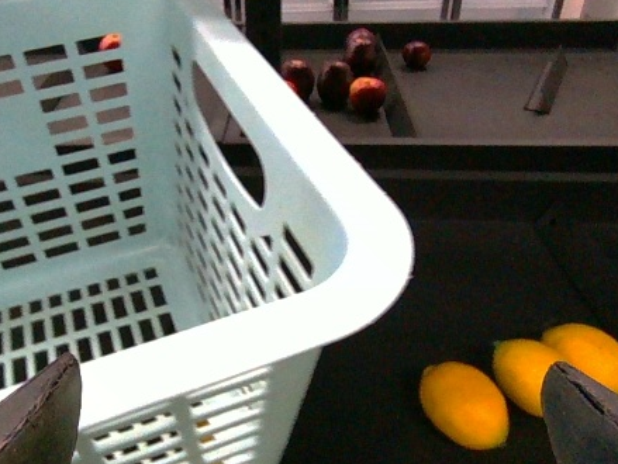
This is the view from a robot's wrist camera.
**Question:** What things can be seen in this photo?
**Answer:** There is a plastic basket with slots, some yellow-orange fruits, some dark red fruits, a dark surface and parts of a gripper at the bottom corners.

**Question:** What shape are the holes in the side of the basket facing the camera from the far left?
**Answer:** They are small rectangles with rounded ends, like slots.

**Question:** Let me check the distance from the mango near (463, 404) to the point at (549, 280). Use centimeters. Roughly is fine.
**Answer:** around 27 cm

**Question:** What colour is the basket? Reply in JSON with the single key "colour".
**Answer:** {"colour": "pale mint green"}

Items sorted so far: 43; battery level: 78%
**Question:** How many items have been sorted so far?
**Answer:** So far, 43 items have been sorted.

